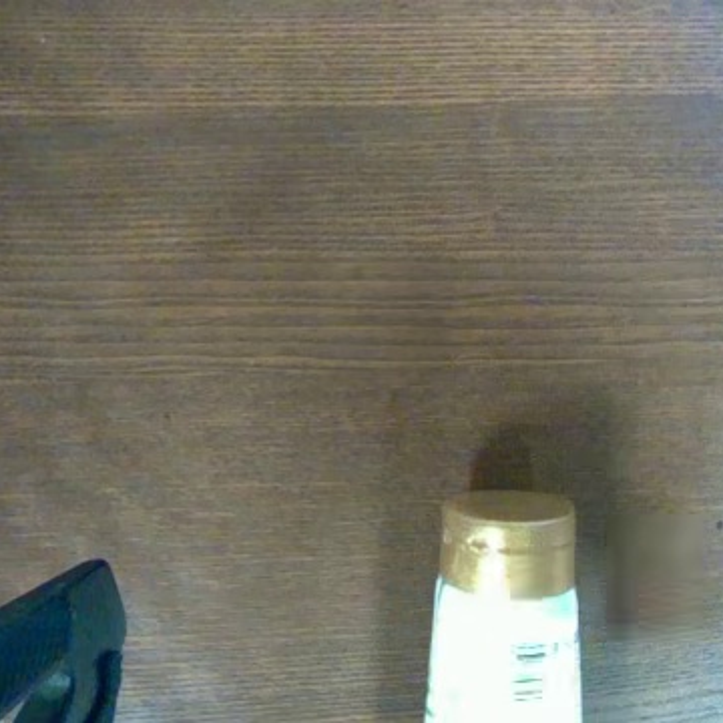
the label at (507, 641) relative to the jaws, all three axes please
Answer in cm. right by 2.0 centimetres, down by 10.4 centimetres and forward by 8.1 centimetres
